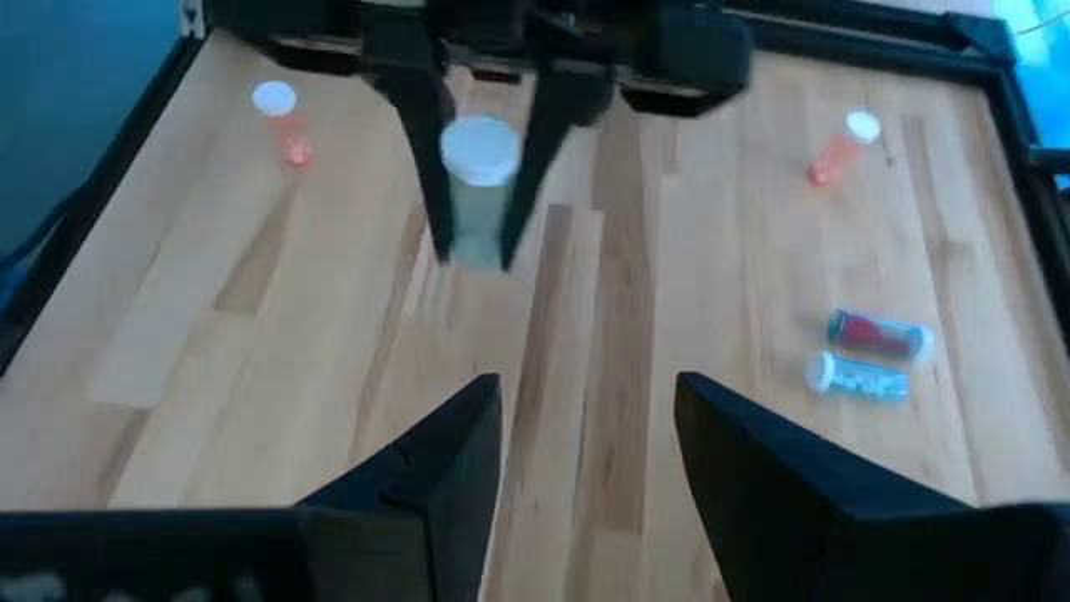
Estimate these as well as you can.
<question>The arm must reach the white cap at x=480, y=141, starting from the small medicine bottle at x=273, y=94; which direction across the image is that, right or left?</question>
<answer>Right</answer>
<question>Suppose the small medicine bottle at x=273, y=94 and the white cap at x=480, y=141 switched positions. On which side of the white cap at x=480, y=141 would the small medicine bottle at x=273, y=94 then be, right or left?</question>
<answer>Right</answer>
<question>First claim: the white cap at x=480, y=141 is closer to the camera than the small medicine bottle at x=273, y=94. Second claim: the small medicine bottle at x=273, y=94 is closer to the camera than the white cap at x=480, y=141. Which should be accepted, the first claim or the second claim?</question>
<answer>The first claim</answer>
